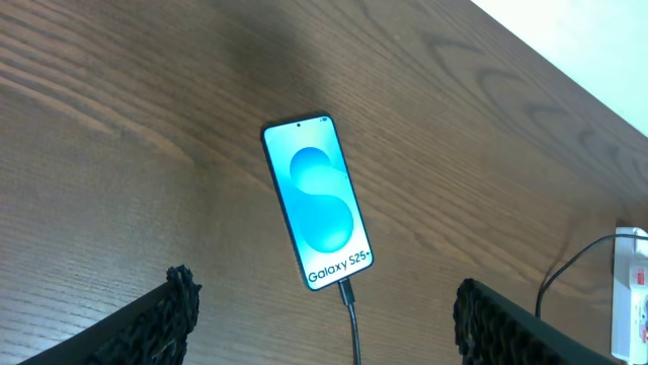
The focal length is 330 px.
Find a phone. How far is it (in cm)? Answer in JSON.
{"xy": [305, 156], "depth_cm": 31.0}
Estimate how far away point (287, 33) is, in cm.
32.7
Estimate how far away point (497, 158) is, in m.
0.440
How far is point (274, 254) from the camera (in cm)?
29.7
